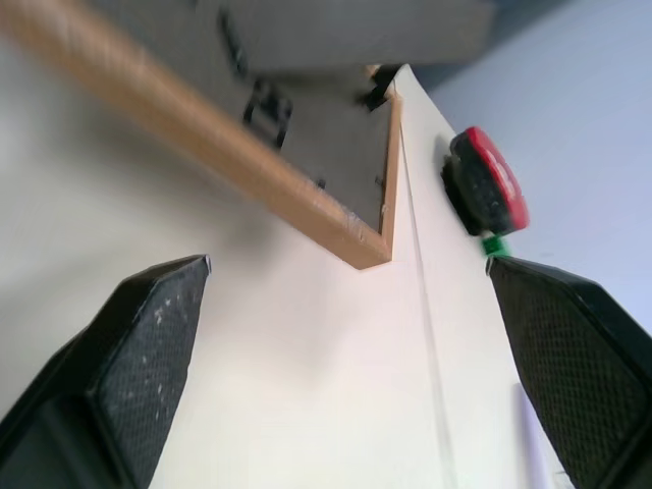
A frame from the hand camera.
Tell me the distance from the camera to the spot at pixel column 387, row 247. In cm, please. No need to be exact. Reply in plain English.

17 cm.

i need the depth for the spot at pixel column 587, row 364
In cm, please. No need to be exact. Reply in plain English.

Maybe 6 cm.

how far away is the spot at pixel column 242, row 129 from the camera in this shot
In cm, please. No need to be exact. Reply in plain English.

Depth: 12 cm.

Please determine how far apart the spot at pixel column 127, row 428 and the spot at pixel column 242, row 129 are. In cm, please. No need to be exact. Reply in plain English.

Close to 9 cm.

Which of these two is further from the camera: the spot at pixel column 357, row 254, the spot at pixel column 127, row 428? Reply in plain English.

It would be the spot at pixel column 357, row 254.

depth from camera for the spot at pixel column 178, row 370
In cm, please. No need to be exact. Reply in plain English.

Roughly 8 cm from the viewpoint.

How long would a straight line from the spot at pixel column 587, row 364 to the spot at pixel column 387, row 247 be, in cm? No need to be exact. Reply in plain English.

Best guess: 11 cm.

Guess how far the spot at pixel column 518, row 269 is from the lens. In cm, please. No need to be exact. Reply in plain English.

Looks like 9 cm.

